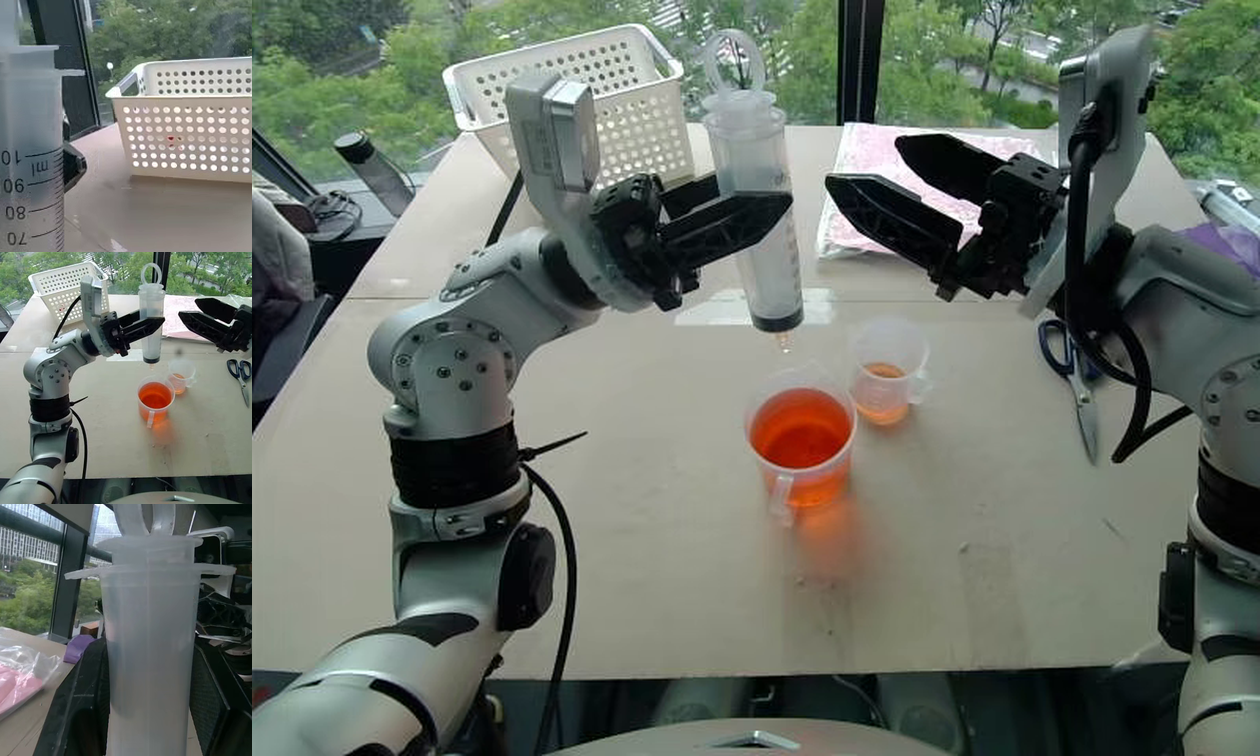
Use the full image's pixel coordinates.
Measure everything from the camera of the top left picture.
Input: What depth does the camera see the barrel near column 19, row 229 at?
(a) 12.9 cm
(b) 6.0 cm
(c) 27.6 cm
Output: a
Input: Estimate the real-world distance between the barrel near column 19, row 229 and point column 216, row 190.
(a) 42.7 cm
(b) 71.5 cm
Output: a
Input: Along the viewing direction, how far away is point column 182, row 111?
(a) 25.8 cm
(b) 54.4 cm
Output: b
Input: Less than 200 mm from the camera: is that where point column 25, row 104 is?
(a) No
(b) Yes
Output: b
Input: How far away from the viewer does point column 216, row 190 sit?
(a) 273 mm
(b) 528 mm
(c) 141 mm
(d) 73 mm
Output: b
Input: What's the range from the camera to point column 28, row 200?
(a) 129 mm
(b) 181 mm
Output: a
